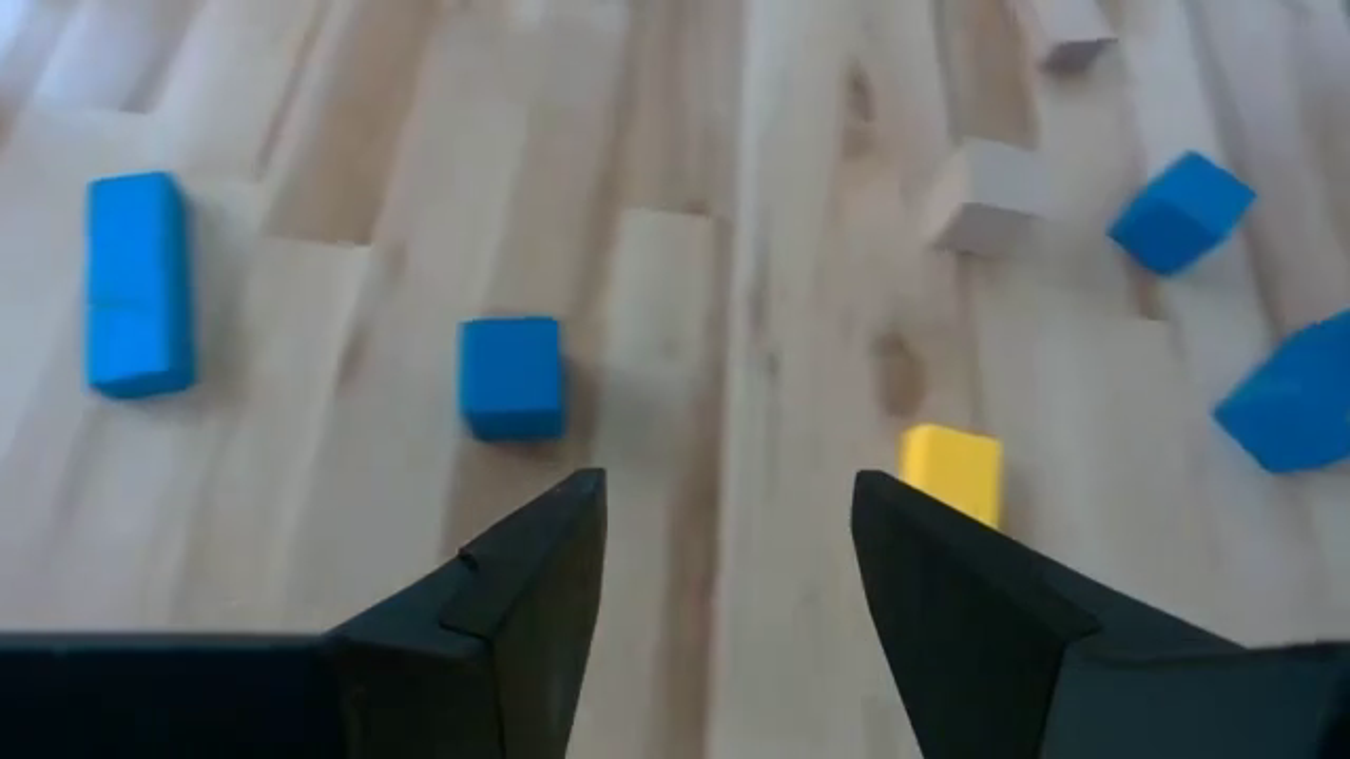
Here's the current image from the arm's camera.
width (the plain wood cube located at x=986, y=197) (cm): 4.2
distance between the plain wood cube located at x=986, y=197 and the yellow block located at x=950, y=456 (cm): 9.7
